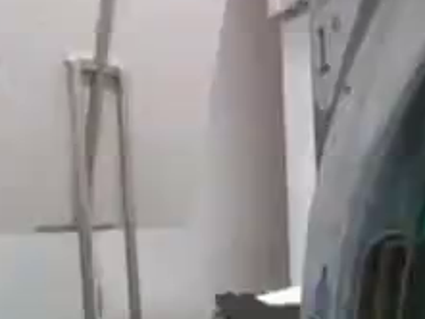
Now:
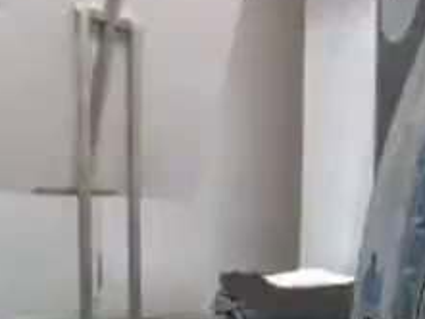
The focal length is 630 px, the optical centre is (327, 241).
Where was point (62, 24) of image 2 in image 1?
[56, 75]
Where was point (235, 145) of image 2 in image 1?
[224, 171]
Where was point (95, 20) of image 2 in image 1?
[86, 70]
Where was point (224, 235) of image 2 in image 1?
[218, 259]
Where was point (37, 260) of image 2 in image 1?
[39, 294]
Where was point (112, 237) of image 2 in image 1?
[110, 267]
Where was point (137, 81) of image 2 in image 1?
[127, 122]
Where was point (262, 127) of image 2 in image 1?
[249, 153]
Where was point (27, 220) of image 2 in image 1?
[28, 256]
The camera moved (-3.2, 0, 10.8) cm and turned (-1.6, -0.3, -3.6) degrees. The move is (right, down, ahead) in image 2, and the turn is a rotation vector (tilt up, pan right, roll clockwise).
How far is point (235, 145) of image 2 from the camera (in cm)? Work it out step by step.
Same point in image 1: (224, 171)
Lens distortion: small
Without the rotation = (224, 171) rotated by (1.6, 0.3, 3.6) degrees = (232, 147)
Disparity in x = 232 − 235 = -3 px, too small to triangulate
Depth ≈ 321.9 cm
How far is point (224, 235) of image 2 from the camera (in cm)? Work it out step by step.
Same point in image 1: (218, 259)
Lens distortion: small
Without the rotation = (218, 259) rotated by (1.6, 0.3, 3.6) degrees = (221, 235)
Disparity in x = 221 − 224 = -3 px, too small to triangulate
Depth ≈ 323.6 cm
